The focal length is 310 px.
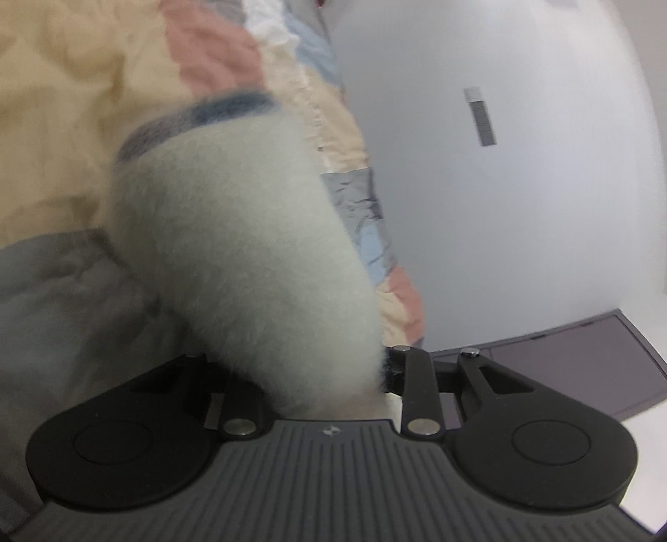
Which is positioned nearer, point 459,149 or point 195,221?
point 195,221

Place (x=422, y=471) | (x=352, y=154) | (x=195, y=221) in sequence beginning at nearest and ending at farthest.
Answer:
1. (x=422, y=471)
2. (x=195, y=221)
3. (x=352, y=154)

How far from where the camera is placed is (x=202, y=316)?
3.27 inches

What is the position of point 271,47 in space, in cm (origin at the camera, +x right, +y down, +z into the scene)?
(-9.9, -34.9, 40.7)

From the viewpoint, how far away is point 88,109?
4.82 inches

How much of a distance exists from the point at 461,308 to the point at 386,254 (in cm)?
106.8

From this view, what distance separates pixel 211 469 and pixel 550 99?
194.4 centimetres

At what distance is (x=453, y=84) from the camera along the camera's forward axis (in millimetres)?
1378

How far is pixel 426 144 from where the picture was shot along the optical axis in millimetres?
1516

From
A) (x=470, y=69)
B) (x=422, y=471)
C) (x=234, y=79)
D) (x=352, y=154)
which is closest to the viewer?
(x=422, y=471)

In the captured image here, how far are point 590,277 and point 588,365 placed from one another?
0.572 metres

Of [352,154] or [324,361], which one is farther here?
[352,154]

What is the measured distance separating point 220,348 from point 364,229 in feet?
2.213

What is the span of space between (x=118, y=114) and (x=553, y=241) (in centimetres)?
189.4

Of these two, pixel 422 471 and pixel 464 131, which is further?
pixel 464 131

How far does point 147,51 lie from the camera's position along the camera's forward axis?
0.164 m

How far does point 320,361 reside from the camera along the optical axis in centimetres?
8.3

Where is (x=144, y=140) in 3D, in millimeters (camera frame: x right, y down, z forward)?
(-60, -39, 80)

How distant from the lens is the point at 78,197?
0.399ft

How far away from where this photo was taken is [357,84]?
1.533 metres

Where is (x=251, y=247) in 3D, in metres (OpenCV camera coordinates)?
(-0.021, -0.004, 0.080)

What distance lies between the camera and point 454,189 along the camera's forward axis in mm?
1533

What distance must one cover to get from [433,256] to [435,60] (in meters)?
1.111
